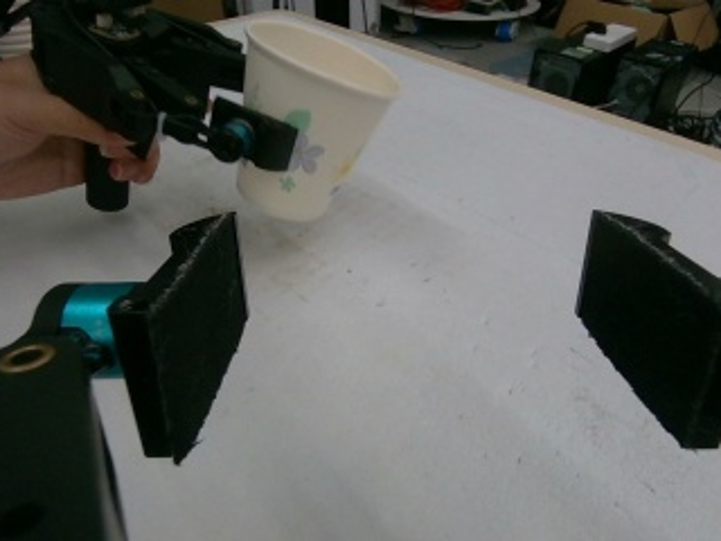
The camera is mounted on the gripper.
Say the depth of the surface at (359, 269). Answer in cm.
I'd say 28.4 cm.
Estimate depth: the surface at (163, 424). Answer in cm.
It's about 7.5 cm away.
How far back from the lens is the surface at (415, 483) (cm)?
Depth: 18.9 cm.
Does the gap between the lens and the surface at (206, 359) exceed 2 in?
yep
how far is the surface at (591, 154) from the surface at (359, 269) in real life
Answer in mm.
About 234 mm apart.
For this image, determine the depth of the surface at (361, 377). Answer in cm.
About 22.7 cm from the camera.
